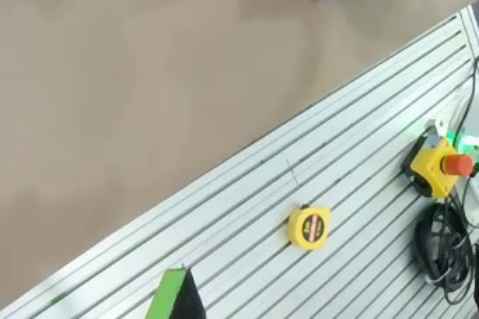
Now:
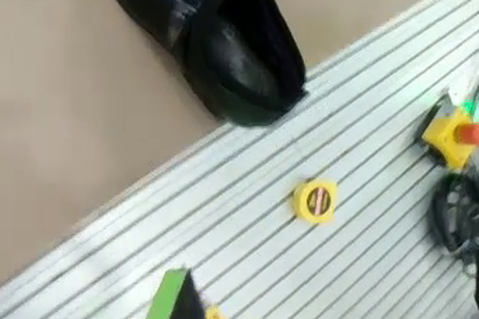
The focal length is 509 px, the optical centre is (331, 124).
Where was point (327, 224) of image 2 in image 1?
[319, 250]
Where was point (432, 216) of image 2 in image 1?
[415, 244]
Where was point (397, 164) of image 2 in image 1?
[384, 193]
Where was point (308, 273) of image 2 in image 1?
[300, 299]
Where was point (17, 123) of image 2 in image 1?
[35, 142]
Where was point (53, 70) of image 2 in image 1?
[74, 90]
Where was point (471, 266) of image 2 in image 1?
[452, 292]
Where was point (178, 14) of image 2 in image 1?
moved
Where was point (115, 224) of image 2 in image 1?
[116, 247]
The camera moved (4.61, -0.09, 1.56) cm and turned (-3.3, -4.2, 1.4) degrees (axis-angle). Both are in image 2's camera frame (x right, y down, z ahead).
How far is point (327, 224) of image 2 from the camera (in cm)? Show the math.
In image 1: (319, 250)
Lens distortion: small
Corrected for the turn = (319, 250) rotated by (3.3, 4.2, -1.4) degrees = (359, 219)
Disparity in x = 359 − 327 = 32 px
Pixels from centre = 359 − 331 = 28 px
Depth = (focal length × move right − pixels from centre × move ahead) ÷ disparity = (509 × 4.61 − 28 × 1.56) ÷ 32 = (2346.49 − 43.68) ÷ 32 = 2302.81 ÷ 32 = 72.0 cm
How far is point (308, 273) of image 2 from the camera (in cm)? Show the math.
In image 1: (300, 299)
Lens distortion: too large to triangulate
Depth by eye ≈ 69.9 cm
